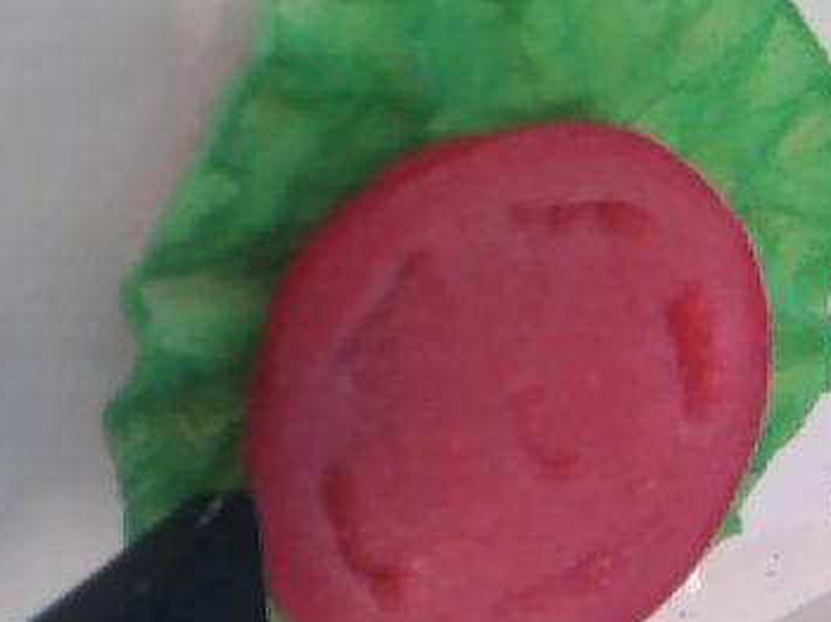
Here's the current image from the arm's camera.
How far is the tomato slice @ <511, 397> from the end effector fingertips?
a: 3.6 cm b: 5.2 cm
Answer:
a
